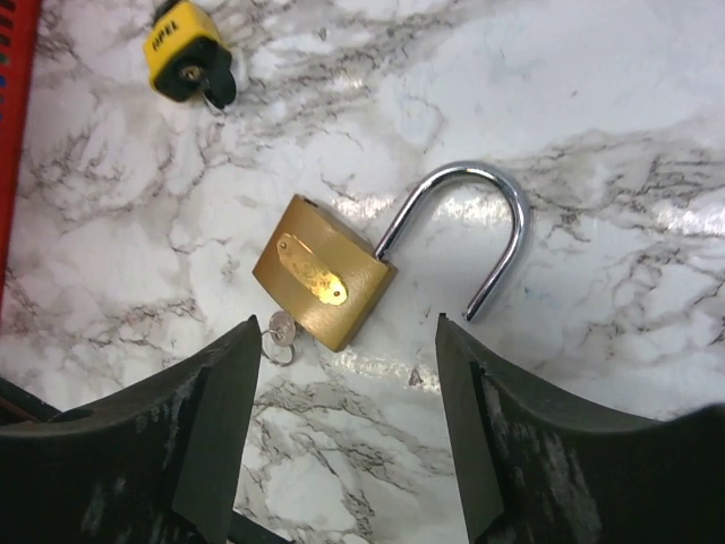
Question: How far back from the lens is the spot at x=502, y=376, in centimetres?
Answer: 9.6 cm

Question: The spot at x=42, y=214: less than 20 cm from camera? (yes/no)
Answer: no

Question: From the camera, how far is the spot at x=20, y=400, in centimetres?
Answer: 39.5 cm

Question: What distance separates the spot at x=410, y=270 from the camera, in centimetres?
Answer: 20.8 cm

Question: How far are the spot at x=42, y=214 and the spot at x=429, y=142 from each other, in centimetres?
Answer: 35.3 cm

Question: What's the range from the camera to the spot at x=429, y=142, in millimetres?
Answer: 204 mm

